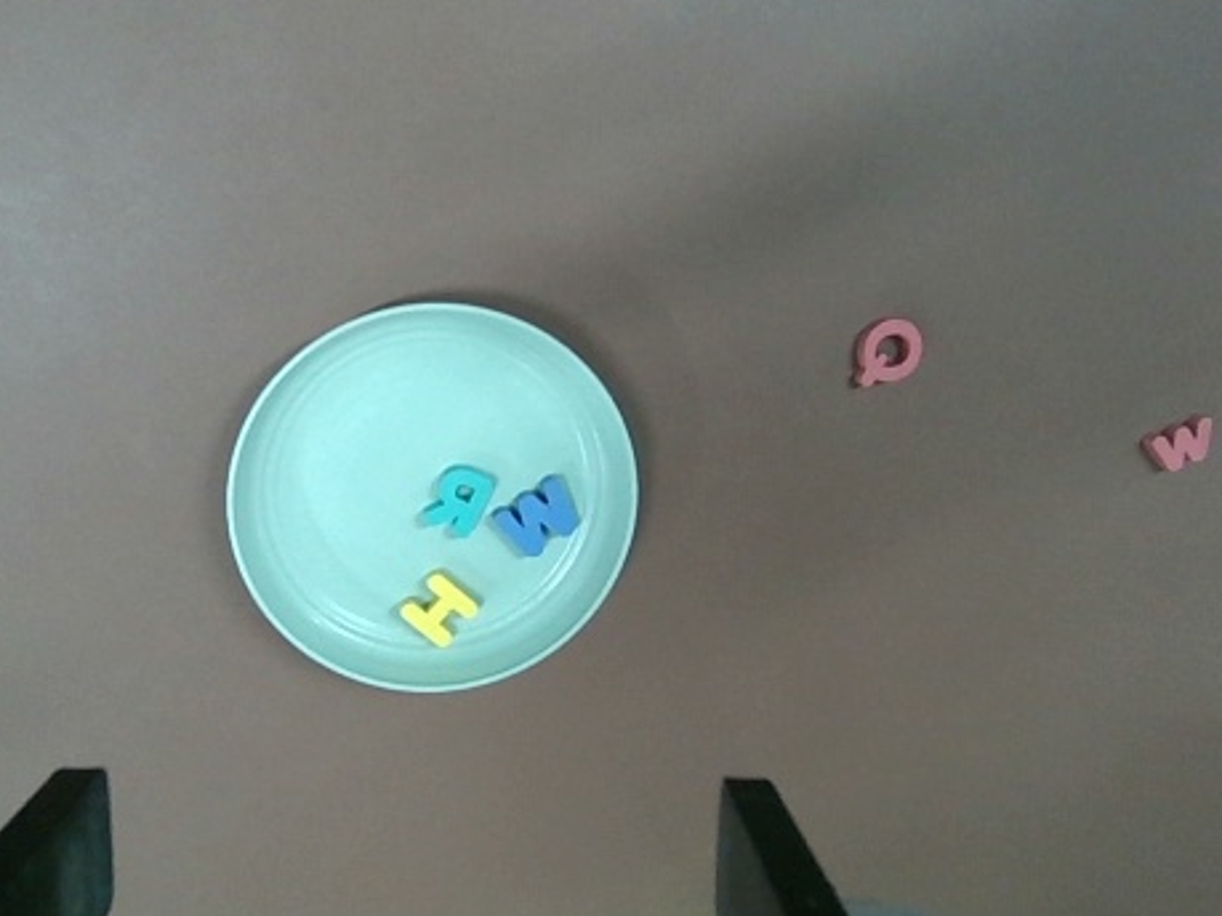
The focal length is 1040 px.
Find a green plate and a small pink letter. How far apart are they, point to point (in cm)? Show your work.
Green plate: at (411, 390), depth ≈ 50.6 cm
Small pink letter: at (879, 368), depth ≈ 53.1 cm
Difference across the image ≈ 24.0 cm
Depth difference = 53.1 − 50.6 = 2.5 cm
Total distance = √(difference across the image² + depth difference²) = √(24.0² + 2.5²) = 24.1 cm
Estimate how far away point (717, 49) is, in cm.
48.6
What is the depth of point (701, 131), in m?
0.495
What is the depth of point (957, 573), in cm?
57.8
